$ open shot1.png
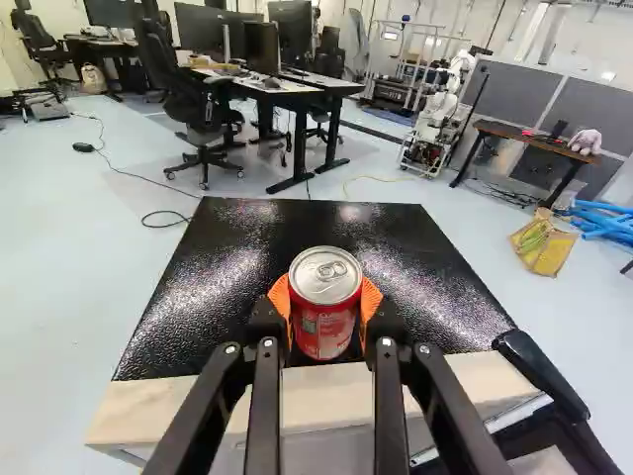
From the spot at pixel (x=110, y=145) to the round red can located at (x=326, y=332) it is 3.34 metres.
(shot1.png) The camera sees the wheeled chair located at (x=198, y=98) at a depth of 1.56 metres.
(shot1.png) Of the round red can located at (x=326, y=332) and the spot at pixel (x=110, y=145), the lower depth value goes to the round red can located at (x=326, y=332).
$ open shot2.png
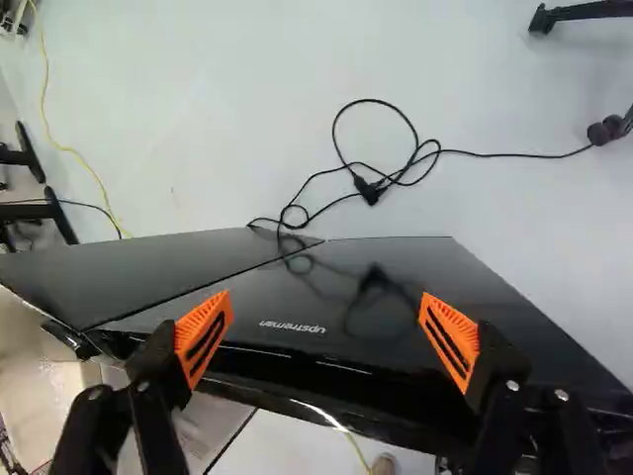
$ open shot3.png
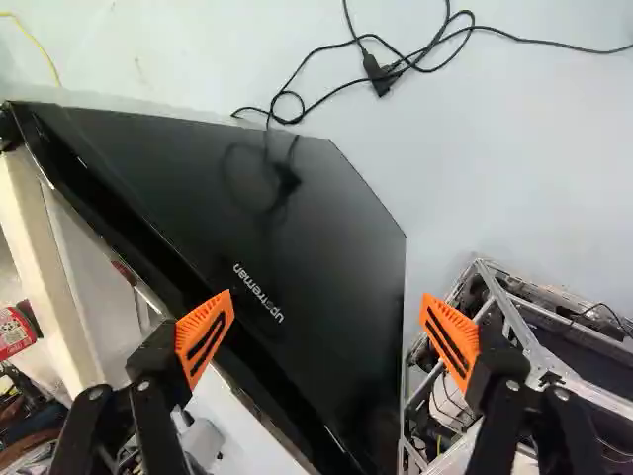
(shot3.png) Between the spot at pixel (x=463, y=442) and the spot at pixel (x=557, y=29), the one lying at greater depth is the spot at pixel (x=557, y=29).
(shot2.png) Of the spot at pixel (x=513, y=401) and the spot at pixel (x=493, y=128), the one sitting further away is the spot at pixel (x=493, y=128).
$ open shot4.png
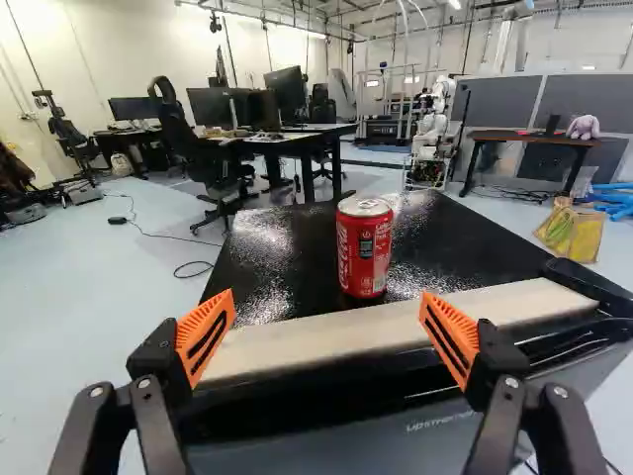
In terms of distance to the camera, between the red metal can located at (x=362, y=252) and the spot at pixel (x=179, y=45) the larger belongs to the spot at pixel (x=179, y=45).
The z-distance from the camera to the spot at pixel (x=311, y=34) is 6.18 metres.
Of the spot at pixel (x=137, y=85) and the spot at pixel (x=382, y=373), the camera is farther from the spot at pixel (x=137, y=85).
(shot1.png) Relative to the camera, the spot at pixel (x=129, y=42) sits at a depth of 3.23 metres.
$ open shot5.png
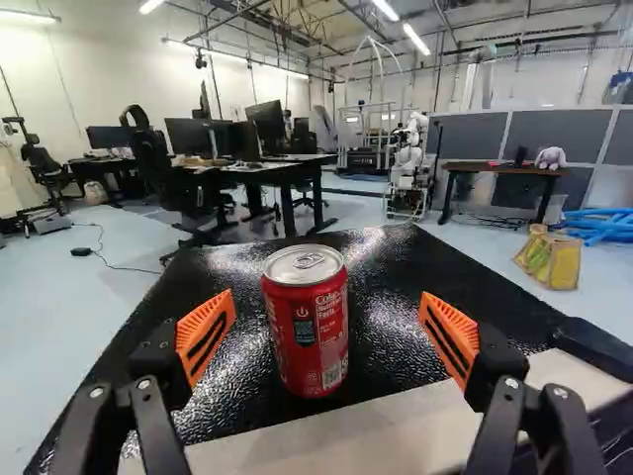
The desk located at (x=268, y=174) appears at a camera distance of 1.48 metres.
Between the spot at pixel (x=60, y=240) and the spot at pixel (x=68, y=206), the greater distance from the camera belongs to the spot at pixel (x=68, y=206).
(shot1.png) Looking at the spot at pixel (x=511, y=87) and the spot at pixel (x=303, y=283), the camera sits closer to the spot at pixel (x=303, y=283).
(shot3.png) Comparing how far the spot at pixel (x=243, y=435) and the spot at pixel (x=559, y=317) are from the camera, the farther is the spot at pixel (x=243, y=435).
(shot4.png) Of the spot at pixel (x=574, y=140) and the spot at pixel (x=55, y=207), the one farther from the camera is the spot at pixel (x=55, y=207).
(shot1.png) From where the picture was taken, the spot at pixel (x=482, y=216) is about 2.27 metres away.
